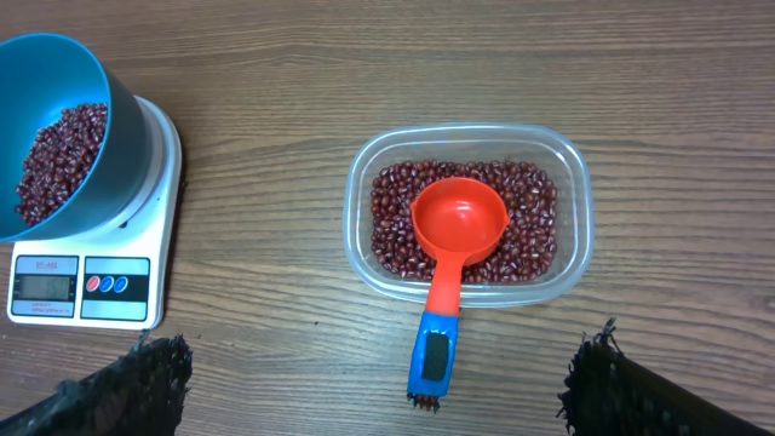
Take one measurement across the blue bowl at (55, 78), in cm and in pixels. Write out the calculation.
Real span ≈ 15.1 cm
Edge pixels: (76, 41), (76, 233)
Span in pixels = 233 - 41 = 192 px
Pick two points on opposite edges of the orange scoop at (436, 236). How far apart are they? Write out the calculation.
Real span ≈ 5.5 cm
Edge pixels: (413, 223), (480, 261)
Span in pixels = √((480 - 413)² + (261 - 223)²) = 77 px
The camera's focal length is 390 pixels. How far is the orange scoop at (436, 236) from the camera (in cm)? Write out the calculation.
Depth = focal length × real span / span in pixels = 390 × 5.5 / 77 = 27.9 cm
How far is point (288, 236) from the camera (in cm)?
35.3
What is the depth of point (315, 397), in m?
0.319
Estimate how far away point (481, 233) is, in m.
0.285
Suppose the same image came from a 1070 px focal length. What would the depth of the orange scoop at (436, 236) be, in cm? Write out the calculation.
Depth = focal length × real span / span in pixels = 1070 × 5.5 / 77 = 76.4 cm
